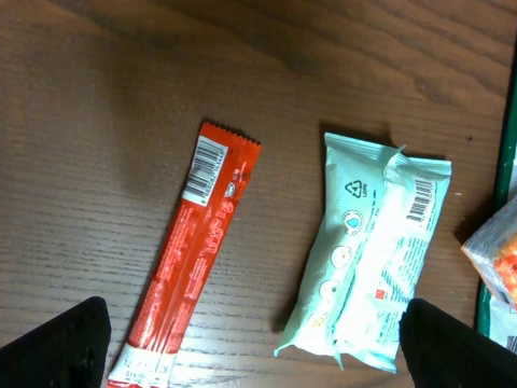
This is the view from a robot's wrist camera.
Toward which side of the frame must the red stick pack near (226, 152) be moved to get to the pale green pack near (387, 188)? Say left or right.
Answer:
right
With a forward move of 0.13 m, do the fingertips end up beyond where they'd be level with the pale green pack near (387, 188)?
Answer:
yes
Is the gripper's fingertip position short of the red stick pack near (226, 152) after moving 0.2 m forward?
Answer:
no
